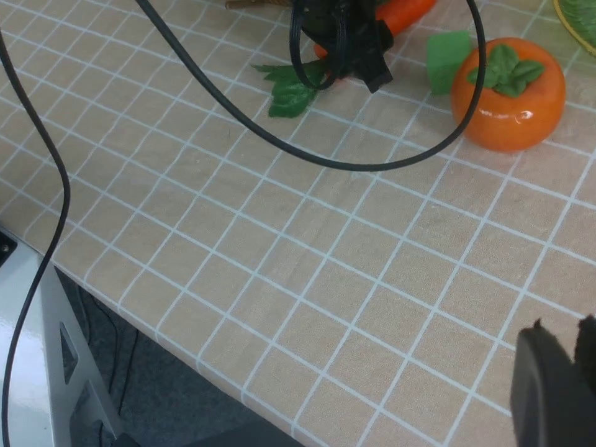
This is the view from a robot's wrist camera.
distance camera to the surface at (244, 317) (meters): 0.45
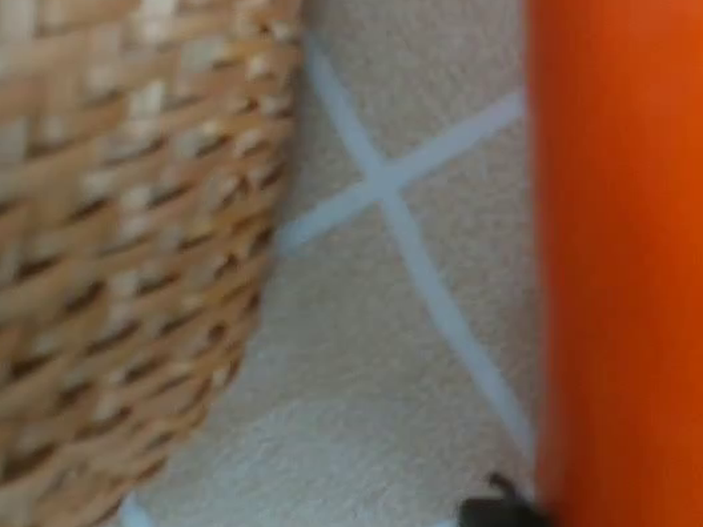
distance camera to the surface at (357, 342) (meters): 0.14
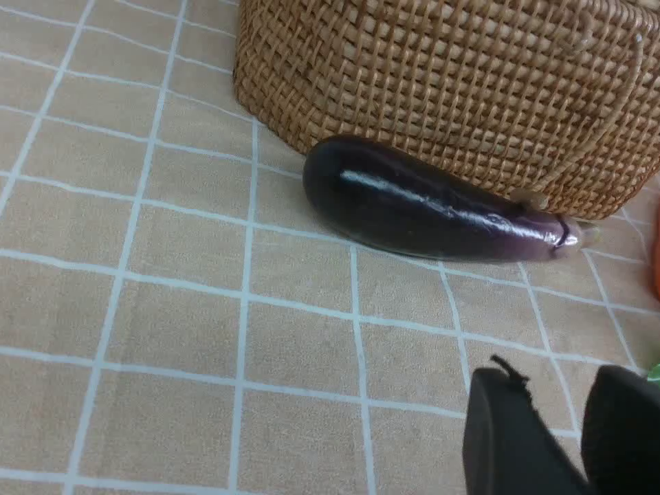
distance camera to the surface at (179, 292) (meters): 0.25
